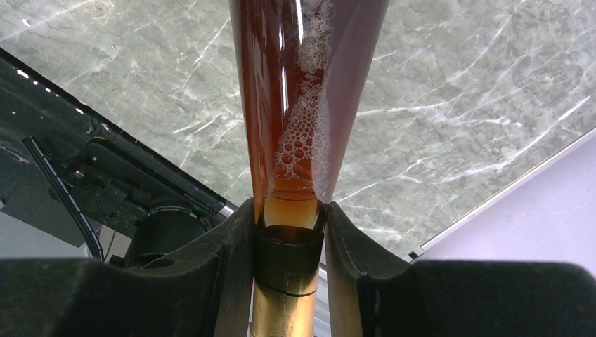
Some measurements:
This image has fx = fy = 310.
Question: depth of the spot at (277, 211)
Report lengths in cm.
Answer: 12.2 cm

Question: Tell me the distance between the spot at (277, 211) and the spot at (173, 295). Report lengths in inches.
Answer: 2.8 in

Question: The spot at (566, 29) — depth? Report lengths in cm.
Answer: 24.8 cm

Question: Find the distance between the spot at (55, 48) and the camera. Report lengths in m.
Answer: 0.201 m

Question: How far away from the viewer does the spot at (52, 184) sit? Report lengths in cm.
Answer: 23.5 cm

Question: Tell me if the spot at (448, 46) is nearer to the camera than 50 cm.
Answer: Yes

